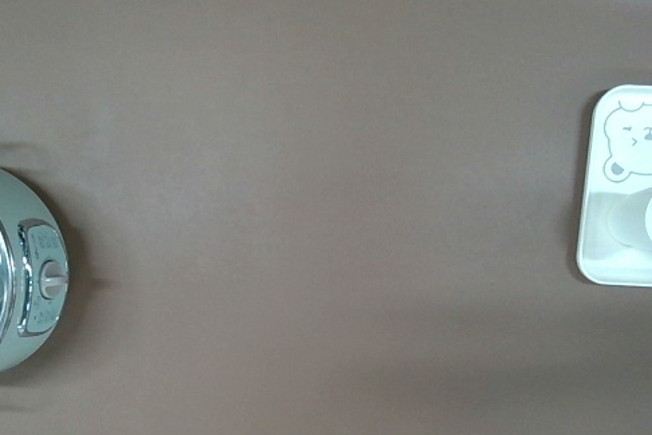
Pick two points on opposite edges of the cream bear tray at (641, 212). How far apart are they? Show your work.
Physical span ≈ 22.3 cm
Edges: (639, 86), (639, 285)
Span in the image = 285 - 86 = 199 px
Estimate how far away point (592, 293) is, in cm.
60.3
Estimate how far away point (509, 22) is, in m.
0.575
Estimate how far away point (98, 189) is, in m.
0.609
